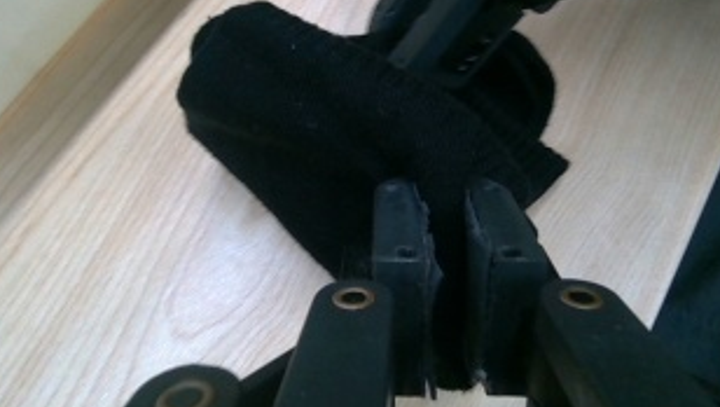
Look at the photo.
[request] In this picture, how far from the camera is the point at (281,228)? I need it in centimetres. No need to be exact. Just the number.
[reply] 16
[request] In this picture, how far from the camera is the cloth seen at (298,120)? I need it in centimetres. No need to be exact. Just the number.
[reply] 9
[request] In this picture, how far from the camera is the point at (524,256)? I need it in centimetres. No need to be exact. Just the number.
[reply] 7
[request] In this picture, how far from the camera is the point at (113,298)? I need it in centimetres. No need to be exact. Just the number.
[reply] 16
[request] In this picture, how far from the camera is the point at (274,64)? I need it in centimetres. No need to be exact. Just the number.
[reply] 10
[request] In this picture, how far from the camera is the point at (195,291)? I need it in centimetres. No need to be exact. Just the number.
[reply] 16
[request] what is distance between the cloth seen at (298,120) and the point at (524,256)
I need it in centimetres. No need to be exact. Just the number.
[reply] 5
